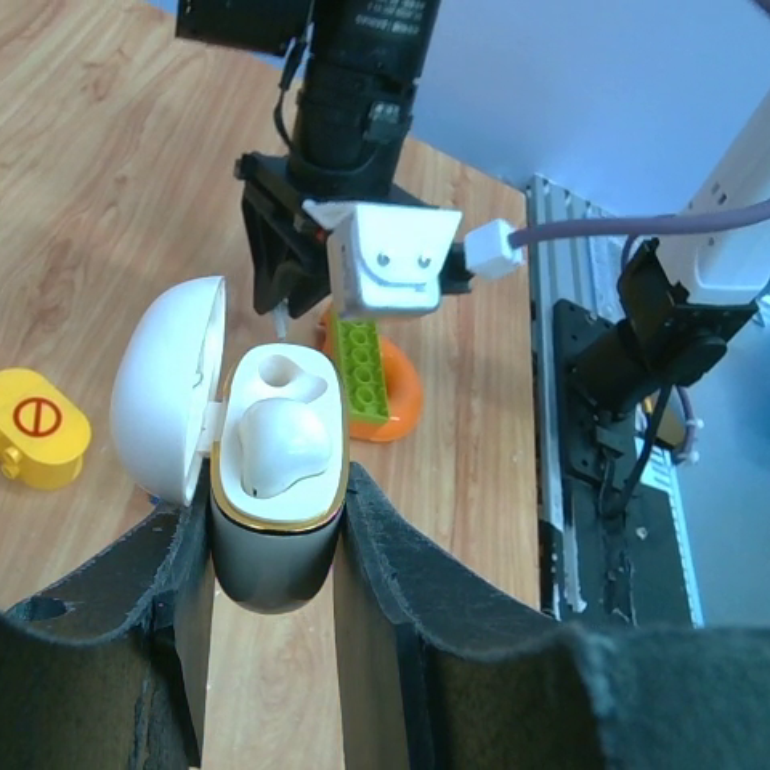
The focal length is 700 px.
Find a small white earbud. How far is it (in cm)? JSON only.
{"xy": [284, 440], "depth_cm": 10.8}
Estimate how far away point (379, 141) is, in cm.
33.3
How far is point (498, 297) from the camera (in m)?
0.63
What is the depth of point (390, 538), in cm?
10.4
